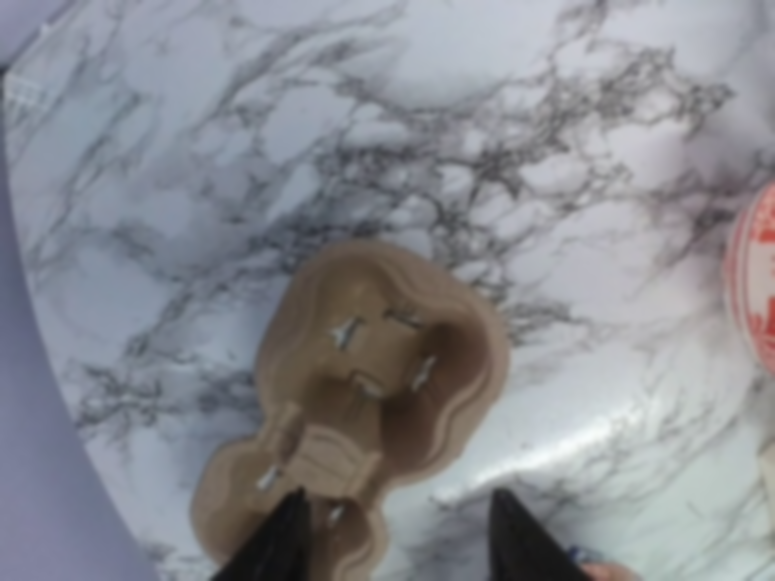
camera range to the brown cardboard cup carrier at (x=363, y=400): 21.2 cm.
